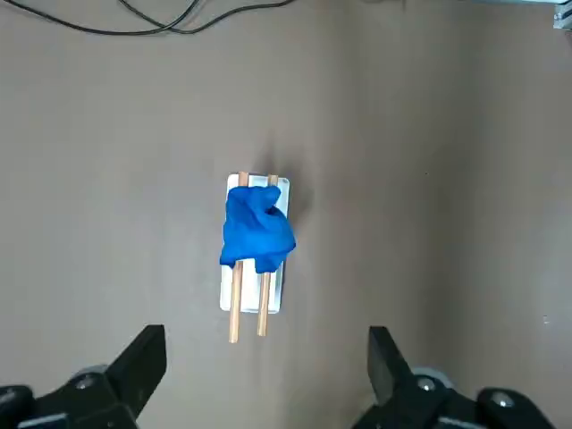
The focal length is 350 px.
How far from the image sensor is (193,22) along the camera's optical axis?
0.57 m

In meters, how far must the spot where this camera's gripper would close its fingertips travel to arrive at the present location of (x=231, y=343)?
0.50

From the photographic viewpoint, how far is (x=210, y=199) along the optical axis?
59.7cm

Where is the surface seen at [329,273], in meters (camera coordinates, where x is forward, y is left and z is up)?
(0.614, -0.074, -0.095)

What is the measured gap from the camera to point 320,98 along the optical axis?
591mm

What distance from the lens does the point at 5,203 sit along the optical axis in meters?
0.59

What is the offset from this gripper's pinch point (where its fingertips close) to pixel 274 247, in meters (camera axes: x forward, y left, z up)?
(0.258, 0.007, 0.018)

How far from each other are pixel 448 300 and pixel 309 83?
0.46 meters

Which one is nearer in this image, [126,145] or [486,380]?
[126,145]

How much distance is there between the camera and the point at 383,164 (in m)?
0.60

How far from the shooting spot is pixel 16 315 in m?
0.60

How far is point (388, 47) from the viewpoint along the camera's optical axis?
0.59 m

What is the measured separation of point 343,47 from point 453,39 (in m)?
0.19

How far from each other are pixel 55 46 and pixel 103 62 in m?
0.08

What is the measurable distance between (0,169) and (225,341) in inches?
19.09

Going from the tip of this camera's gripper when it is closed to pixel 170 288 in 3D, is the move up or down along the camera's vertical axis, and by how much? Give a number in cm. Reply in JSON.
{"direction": "down", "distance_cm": 7.0}

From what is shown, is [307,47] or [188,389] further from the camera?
[188,389]

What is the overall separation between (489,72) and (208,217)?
547 mm

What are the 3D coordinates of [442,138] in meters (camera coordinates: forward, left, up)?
(0.602, -0.271, 0.141)

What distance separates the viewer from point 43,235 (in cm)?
59.3

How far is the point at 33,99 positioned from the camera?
57.6 centimetres

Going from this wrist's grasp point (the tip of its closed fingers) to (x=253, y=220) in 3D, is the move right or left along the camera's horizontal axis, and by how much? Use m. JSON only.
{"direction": "left", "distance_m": 0.034}

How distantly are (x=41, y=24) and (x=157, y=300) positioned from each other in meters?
0.50

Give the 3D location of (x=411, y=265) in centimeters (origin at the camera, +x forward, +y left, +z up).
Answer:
(61.7, -22.1, -8.3)
